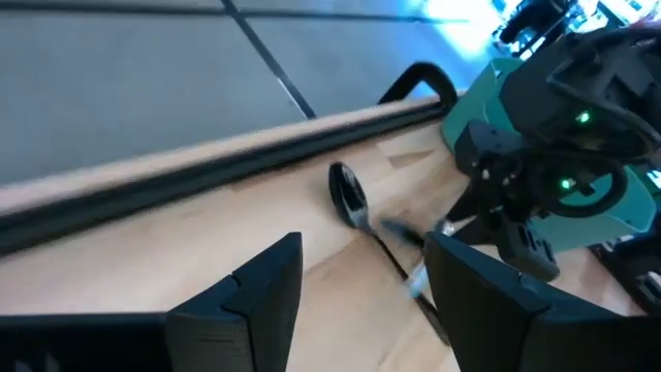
To place the dark-handled spoon near x=349, y=191 at the black rail near x=206, y=164, which direction across the image would it travel, left or right?
Left
With a forward move of 40 cm, do the fingertips end up short of where they'd be level with the black rail near x=206, y=164?
No
